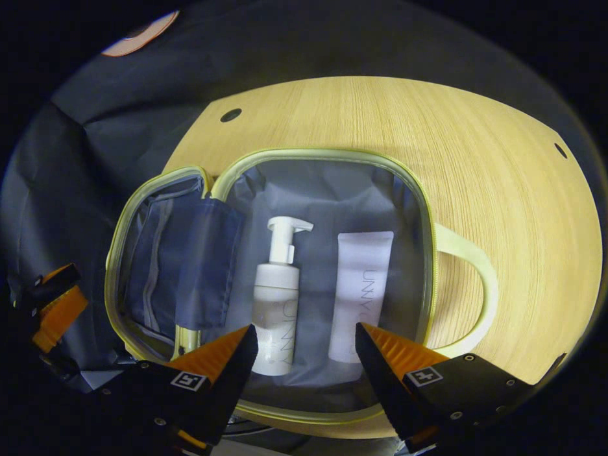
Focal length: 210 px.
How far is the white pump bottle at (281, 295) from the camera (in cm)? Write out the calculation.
True span: about 4.4 cm
Edge pixels: (253, 292), (297, 298)
Apparent span = sqrt((297 - 253)^2 + (298 - 292)^2) = 44 px
Distance from the camera = focal length * true span / apparent span = 210 * 4.4 / 44 = 21.0 cm
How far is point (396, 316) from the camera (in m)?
0.18
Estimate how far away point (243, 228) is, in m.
0.26
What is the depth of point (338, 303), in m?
0.21
